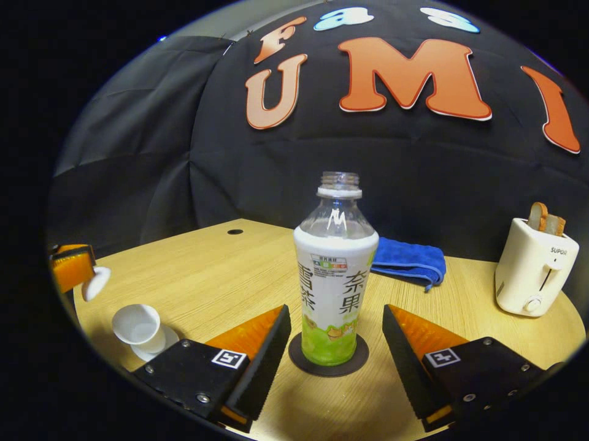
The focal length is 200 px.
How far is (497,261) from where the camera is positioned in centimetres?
27.1

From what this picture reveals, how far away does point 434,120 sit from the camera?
0.27 meters

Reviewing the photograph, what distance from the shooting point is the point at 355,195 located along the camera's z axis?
0.11 metres

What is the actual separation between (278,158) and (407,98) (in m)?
0.39

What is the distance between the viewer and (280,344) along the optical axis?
0.347ft

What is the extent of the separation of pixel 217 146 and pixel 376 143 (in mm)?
620

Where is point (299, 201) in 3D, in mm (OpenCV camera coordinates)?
(14, -60, 558)

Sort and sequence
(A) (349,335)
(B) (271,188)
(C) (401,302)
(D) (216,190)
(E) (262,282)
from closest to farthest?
1. (A) (349,335)
2. (C) (401,302)
3. (E) (262,282)
4. (B) (271,188)
5. (D) (216,190)

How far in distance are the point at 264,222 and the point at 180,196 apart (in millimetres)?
487

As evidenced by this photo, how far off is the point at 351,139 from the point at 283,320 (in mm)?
429

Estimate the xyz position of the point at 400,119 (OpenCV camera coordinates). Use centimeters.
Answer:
(20.7, -24.6, 31.8)

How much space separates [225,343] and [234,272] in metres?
0.29

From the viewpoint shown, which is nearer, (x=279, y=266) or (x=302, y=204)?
(x=279, y=266)

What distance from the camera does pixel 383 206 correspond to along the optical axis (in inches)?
16.35

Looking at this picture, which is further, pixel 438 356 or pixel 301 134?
pixel 301 134

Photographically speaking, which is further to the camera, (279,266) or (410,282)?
(279,266)

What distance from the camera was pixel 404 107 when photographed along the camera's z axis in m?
0.30

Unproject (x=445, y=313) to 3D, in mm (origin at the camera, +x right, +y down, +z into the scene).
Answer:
(212, 158, 192)

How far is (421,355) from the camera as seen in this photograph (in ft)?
0.19

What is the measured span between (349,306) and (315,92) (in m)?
0.54

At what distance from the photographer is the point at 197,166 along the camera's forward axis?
832mm

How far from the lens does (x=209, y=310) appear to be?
248 mm

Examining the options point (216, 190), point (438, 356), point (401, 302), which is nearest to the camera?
point (438, 356)
